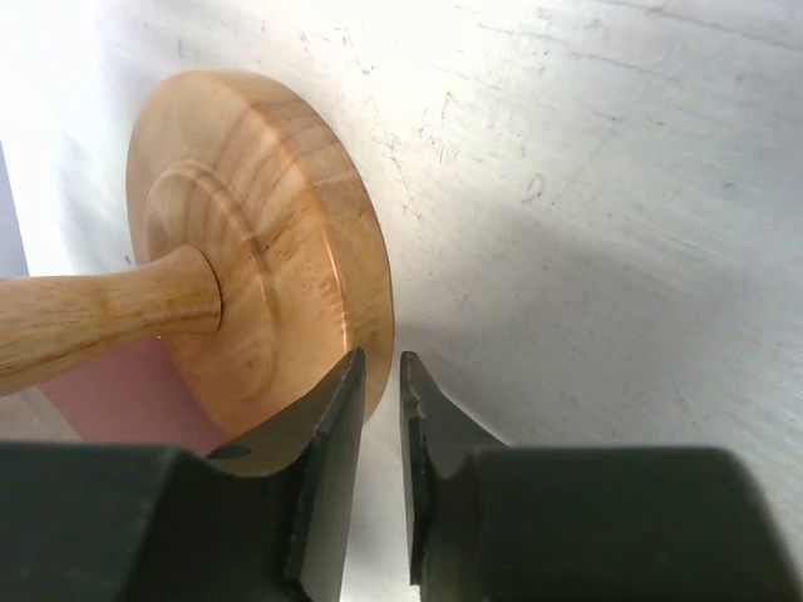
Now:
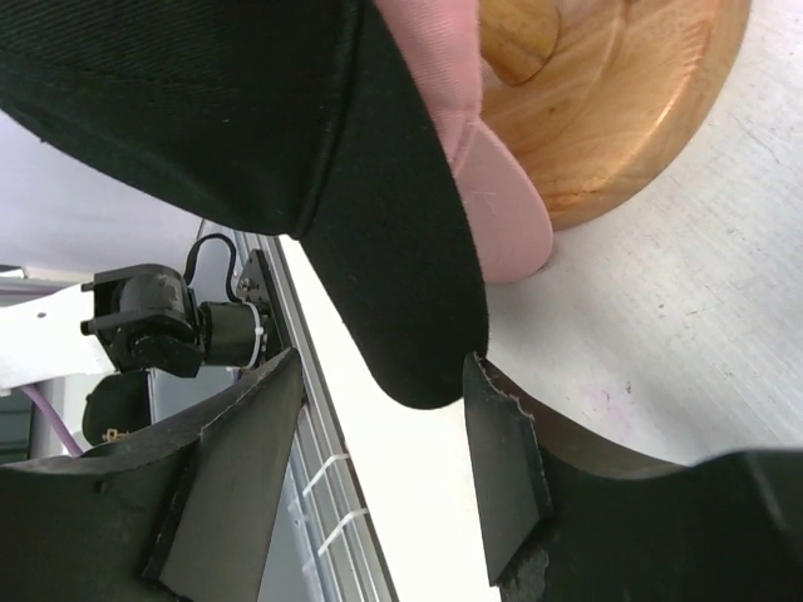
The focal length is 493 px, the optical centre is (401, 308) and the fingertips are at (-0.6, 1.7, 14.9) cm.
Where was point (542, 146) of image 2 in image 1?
[262, 395]
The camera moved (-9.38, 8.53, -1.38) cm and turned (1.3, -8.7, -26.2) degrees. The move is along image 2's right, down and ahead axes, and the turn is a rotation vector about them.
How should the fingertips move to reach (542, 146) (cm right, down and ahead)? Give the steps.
In image 1: (262, 395)
Lens distortion: small
With the camera's turn undone = (262, 395) rotated by (-1.3, 8.7, 26.2) degrees = (312, 351)
Parallax in x = 312 - 542 = -230 px
Pixels from centre = 312 - 401 = -89 px
Depth = (focal length * move right - pixels from centre * move ahead) / parallax = (493 * (-9.38) - (-89) * (-1.38)) / (-230) = (-4624.34 - 122.82) / (-230) = -4747.16 / (-230) = 20.6 cm
Right of the camera = (x - centre x) * depth / focal length = (542 - 401) * 20.6 / 493 = 5.9 cm
Down from the camera = (y - centre y) * depth / focal length = (146 - 308) * 20.6 / 493 = -6.8 cm
From the fingertips = (right, down, depth) - fingertips = (5.9, -6.8, 20.6) - (-0.6, 1.7, 14.9) = (6.5, -8.5, 5.7) cm
Between the fingers? no
